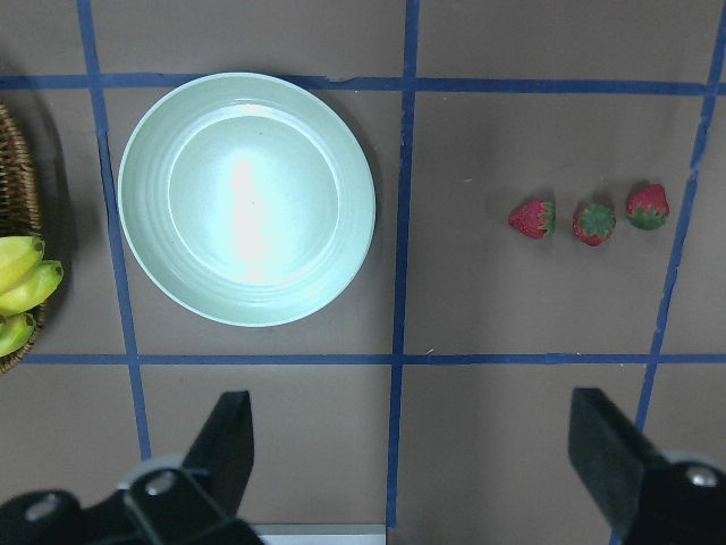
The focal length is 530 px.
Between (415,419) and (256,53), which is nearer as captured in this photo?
(256,53)

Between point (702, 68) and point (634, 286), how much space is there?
183 millimetres

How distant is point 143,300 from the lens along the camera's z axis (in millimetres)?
458

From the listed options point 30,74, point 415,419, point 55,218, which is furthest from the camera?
point 415,419

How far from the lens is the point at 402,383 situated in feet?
1.620

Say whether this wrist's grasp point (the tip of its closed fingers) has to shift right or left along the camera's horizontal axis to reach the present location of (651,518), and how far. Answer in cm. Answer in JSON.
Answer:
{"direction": "right", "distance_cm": 3.3}

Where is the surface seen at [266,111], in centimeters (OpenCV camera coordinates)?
(-8.0, -12.0, 40.1)

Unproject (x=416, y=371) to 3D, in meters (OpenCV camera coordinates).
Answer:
(0.041, 0.093, 0.491)

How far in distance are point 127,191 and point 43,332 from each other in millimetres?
164

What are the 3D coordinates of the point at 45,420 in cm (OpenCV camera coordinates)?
(-30.6, 14.0, 49.6)

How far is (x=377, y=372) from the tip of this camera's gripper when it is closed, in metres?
0.335

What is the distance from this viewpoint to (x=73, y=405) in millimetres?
491

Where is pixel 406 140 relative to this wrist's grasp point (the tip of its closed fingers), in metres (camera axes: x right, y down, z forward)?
(0.016, -0.142, 0.261)

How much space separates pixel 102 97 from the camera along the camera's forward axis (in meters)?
0.403

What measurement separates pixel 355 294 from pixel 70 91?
272mm

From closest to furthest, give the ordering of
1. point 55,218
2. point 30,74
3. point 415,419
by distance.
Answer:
point 30,74, point 55,218, point 415,419

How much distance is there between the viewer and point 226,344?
475 mm

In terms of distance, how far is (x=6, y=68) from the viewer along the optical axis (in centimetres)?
39.4

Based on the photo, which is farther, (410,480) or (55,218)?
(410,480)

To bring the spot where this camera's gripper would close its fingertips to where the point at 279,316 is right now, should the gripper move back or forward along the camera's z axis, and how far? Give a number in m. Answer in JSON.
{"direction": "forward", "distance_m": 0.285}

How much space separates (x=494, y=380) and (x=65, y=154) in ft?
1.353

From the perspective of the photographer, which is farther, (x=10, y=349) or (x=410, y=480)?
(x=410, y=480)

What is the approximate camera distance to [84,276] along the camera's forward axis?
0.449m

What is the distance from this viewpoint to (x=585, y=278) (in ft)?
1.528

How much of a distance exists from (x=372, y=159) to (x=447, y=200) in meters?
0.070

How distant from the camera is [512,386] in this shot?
499 mm

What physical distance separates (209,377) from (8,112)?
0.261 metres
